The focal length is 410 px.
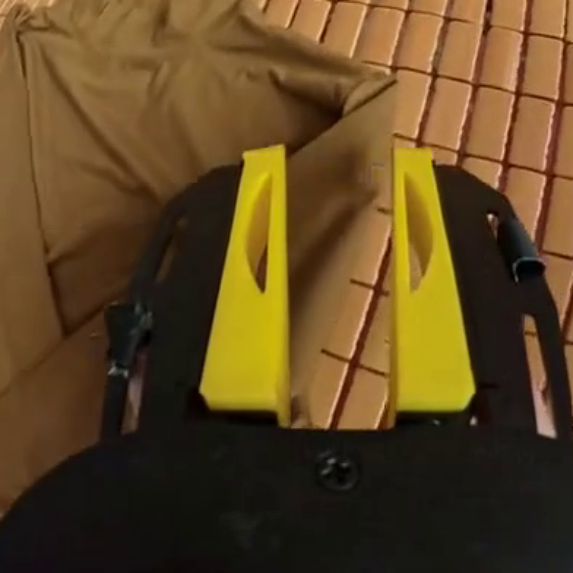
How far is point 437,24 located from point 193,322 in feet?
0.632

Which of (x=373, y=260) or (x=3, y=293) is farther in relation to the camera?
(x=3, y=293)

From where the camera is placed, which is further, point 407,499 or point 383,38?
point 383,38

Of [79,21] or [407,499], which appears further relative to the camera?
[79,21]

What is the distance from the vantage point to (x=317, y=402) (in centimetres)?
20.0

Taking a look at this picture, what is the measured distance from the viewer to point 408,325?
0.073m

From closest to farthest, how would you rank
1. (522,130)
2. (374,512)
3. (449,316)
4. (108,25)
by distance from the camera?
1. (374,512)
2. (449,316)
3. (522,130)
4. (108,25)

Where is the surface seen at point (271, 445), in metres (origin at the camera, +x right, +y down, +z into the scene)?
(-0.002, 0.022, 0.058)

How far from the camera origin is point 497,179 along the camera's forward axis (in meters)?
0.167

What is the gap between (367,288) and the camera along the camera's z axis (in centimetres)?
19.2

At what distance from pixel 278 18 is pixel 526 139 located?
0.156 meters

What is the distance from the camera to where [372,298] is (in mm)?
191

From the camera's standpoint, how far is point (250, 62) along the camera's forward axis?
0.206m

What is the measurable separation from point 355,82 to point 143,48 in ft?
0.488

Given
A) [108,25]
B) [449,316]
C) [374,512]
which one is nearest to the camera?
[374,512]

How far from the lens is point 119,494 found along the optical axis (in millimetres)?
54

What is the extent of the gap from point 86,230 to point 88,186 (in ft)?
0.093

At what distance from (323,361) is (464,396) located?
0.458 ft

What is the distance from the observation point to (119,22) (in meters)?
0.237

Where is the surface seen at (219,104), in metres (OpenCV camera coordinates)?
(-0.040, -0.099, 0.213)

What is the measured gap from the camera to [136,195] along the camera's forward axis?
0.780 feet

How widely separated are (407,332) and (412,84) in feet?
0.509

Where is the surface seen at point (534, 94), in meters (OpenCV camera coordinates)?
(0.120, -0.086, 0.157)
